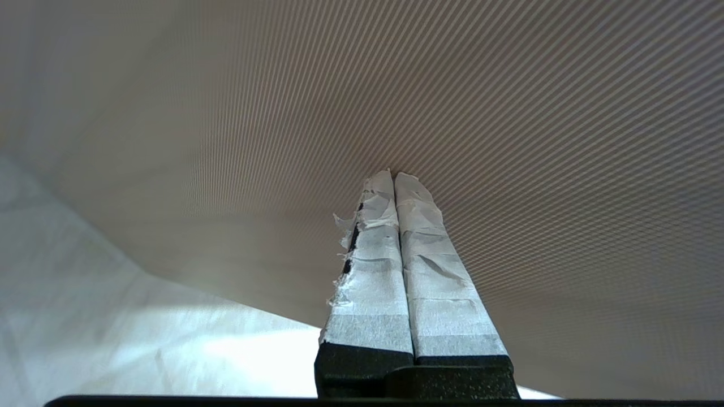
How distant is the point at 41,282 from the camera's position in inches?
24.05

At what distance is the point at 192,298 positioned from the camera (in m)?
0.777

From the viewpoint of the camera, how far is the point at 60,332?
62.5 centimetres

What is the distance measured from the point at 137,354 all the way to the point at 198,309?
0.132m

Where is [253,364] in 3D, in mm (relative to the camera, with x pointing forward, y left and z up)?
(863, 255, -363)

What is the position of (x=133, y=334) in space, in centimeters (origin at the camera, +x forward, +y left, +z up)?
(69.9, 43.6, -23.8)

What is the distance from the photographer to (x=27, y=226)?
0.604 m

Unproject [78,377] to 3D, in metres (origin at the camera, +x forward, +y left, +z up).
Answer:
(0.640, 0.497, -0.295)

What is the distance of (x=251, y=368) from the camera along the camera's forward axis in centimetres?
86.0

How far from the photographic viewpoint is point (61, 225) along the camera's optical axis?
63.4 centimetres

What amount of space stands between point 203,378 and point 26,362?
0.990 feet

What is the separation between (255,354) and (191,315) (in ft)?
0.610

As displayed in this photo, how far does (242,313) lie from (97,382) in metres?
0.288

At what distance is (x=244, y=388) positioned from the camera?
33.12 inches

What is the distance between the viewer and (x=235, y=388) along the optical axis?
0.829 meters

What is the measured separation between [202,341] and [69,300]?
0.259 metres

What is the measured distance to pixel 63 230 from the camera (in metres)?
0.635

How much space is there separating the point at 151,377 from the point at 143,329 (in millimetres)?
99
